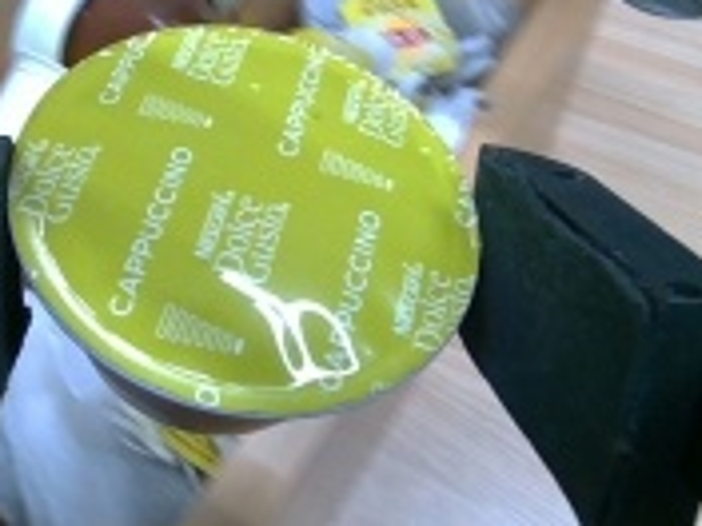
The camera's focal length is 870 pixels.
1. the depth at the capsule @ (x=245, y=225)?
Its depth is about 8.2 centimeters.
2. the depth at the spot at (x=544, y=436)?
Its depth is about 8.8 centimeters.
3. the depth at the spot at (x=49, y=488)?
Its depth is about 14.5 centimeters.
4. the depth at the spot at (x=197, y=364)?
Its depth is about 7.4 centimeters.
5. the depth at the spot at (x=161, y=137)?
Its depth is about 8.5 centimeters.
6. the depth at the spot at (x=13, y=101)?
Its depth is about 22.7 centimeters.
